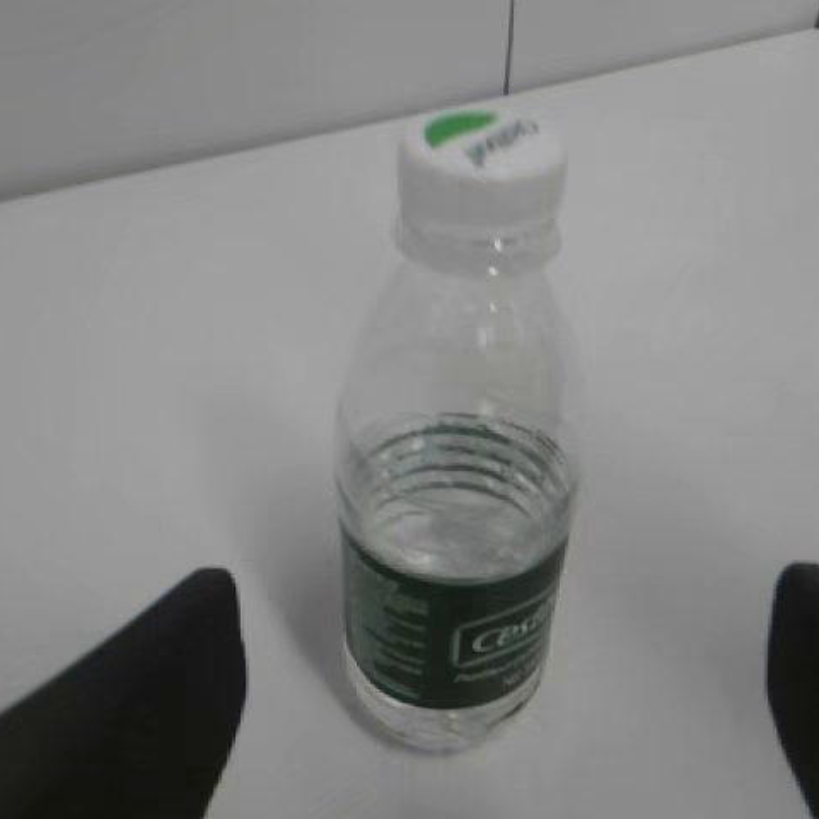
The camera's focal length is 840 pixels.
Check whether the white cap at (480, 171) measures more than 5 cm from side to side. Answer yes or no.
No.

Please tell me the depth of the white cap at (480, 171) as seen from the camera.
The depth is 15.3 cm.

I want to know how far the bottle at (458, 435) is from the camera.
Approximately 18.5 cm.

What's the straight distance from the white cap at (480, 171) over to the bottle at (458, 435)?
My estimate is 6.0 cm.

